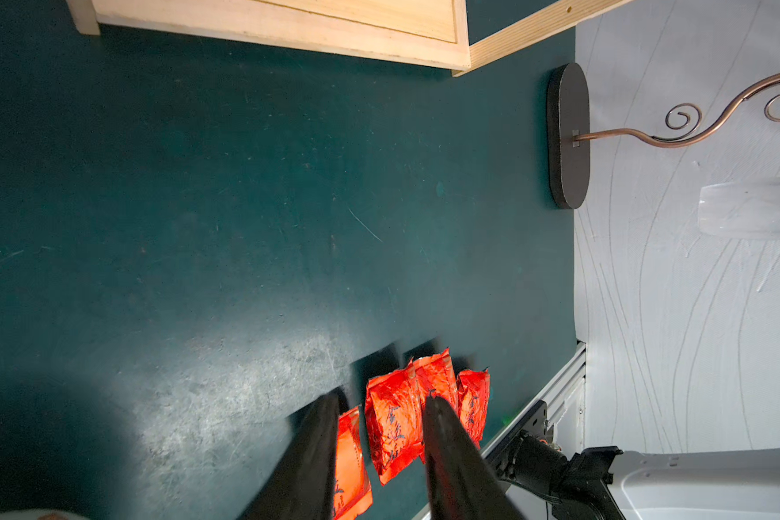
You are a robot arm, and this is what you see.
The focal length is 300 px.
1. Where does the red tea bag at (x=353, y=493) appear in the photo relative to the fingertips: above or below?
below
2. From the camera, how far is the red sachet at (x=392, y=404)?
0.261 meters
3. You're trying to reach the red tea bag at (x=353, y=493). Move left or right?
left
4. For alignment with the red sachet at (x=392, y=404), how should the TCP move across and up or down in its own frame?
0.008 meters to the right, 0.146 meters down
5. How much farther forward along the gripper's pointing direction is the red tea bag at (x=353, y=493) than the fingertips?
0.071 meters
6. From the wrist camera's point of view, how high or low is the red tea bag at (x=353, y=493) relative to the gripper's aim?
0.195 meters down
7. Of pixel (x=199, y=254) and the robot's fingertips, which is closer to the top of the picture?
pixel (x=199, y=254)
